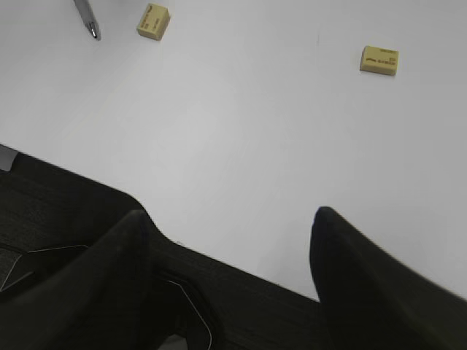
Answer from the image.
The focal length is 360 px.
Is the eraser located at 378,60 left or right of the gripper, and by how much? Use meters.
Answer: right: 0.143
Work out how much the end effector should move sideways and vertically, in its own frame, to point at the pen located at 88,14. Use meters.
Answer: left: 0.139, then up: 0.058
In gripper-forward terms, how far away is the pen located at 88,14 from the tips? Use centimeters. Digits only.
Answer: 29.9
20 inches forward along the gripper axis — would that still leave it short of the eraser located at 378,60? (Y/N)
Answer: N
